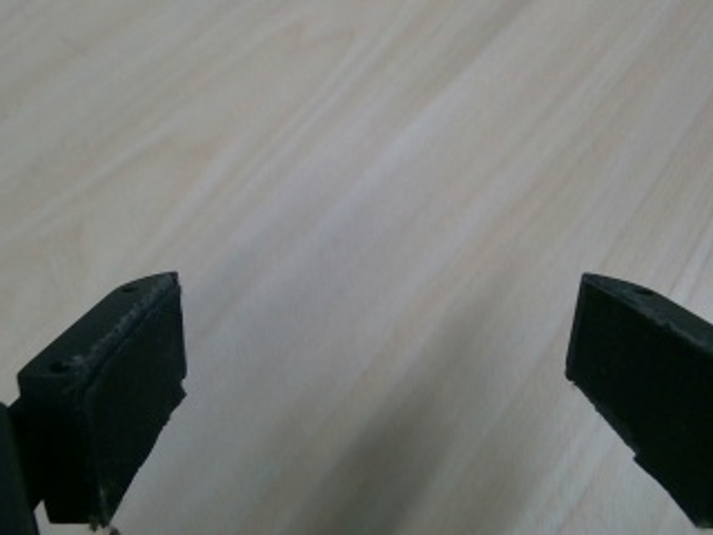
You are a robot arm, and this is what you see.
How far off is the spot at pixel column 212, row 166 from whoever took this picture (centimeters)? It's roughly 17.6 cm from the lens.
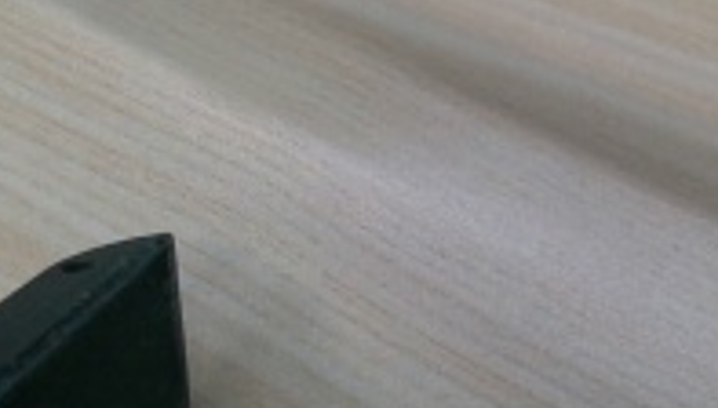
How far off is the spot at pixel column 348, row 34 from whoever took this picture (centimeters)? It's roughly 12.5 cm from the lens.
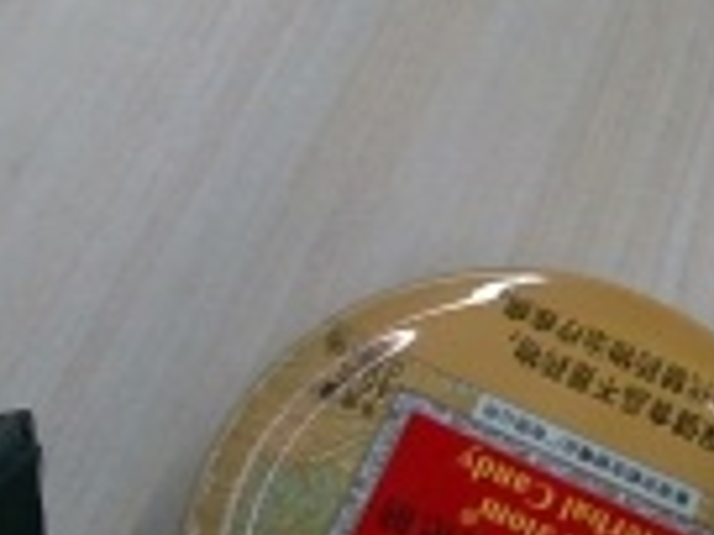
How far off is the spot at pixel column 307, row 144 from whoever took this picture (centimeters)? It's roughly 15.7 cm from the lens.
